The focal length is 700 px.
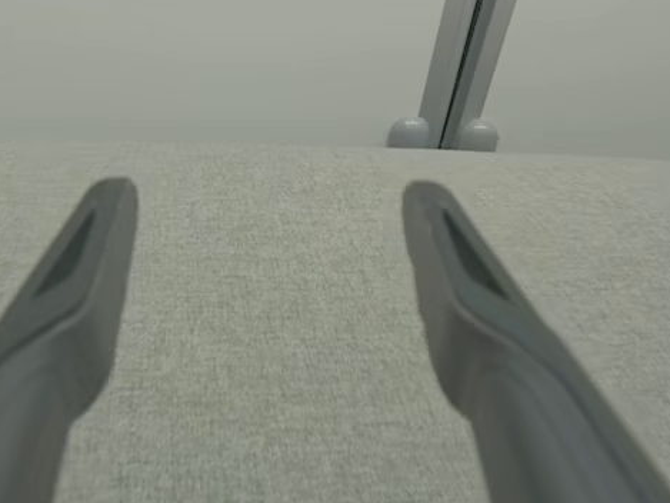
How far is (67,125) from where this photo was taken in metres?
0.627

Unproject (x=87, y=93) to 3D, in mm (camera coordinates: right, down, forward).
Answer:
(-227, -144, 615)

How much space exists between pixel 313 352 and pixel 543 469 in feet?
0.546

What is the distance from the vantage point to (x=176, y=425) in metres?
0.204

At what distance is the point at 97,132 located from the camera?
0.635 m

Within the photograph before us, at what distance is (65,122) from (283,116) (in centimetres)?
20.5

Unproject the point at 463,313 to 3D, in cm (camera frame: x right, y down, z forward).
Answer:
(1.4, 0.7, 8.2)

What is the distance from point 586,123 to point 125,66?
18.13 inches

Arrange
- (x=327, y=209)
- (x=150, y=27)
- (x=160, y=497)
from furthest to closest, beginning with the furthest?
(x=150, y=27)
(x=327, y=209)
(x=160, y=497)

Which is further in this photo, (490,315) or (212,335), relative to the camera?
(212,335)

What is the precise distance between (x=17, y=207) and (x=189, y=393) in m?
0.131

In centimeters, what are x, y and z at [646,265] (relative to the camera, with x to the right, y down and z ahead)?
(12.8, 0.5, 30.1)

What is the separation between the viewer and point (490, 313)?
0.082 meters

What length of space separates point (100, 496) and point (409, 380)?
97 millimetres

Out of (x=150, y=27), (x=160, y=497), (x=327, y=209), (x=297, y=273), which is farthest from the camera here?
(x=150, y=27)

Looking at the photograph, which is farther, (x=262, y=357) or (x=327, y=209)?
(x=327, y=209)

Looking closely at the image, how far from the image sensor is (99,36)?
1.914 ft

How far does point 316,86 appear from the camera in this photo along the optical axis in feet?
2.115

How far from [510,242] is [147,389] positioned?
16.4 cm

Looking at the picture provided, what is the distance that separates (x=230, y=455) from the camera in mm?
198

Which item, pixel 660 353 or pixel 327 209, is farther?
pixel 327 209

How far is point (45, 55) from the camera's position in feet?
1.924

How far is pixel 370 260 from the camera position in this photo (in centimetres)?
27.9
